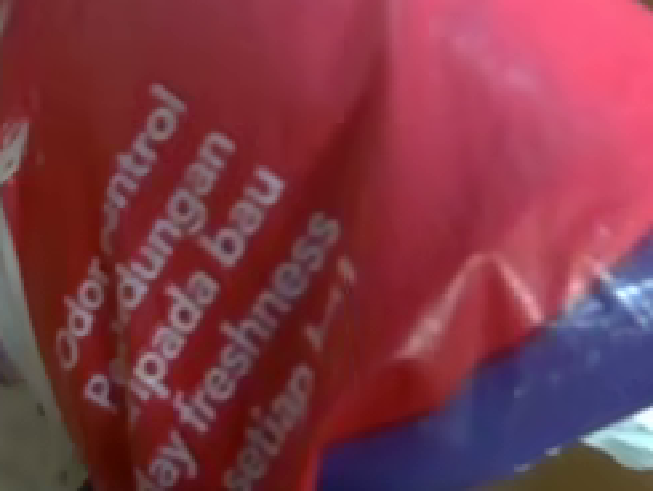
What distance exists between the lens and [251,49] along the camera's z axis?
78 mm

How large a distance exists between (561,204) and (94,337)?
4.2 cm

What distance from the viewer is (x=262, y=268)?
0.077m

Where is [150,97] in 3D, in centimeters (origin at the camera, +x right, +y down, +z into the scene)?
(-1.7, -1.4, 8.0)

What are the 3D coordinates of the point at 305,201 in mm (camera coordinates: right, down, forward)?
(-2, -4, 76)

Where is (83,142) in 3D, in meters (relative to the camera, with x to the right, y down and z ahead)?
(-0.024, -0.010, 0.082)

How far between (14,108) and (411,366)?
47 millimetres

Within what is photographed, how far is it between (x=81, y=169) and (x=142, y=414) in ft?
0.079

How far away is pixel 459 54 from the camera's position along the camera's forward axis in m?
0.076

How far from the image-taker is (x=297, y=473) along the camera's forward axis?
7.3 centimetres

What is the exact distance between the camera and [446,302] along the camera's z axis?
0.073 m

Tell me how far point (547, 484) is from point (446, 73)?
34.5 centimetres

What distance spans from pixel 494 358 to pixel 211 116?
32 mm

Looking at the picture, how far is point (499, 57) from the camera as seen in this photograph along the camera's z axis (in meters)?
0.076

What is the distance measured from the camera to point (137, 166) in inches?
3.14

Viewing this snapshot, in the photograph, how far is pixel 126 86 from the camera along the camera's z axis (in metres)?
0.081

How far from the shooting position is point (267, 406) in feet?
0.246
